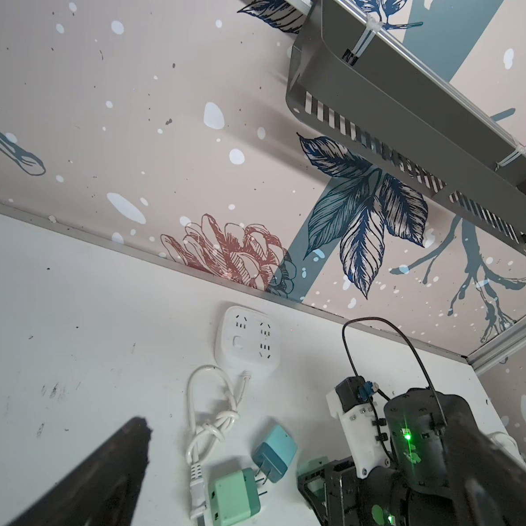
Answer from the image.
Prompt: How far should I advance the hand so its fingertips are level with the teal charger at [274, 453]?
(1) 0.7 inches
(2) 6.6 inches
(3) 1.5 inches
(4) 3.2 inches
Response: 2

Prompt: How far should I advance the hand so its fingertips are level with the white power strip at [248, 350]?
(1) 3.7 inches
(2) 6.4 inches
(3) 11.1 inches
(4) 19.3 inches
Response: 3

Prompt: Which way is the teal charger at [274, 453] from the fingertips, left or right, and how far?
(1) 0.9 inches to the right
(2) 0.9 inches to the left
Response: 2

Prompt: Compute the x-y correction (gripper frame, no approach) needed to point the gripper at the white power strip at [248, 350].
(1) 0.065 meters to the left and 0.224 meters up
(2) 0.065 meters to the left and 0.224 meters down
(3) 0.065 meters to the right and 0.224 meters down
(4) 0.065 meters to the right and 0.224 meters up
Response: 2

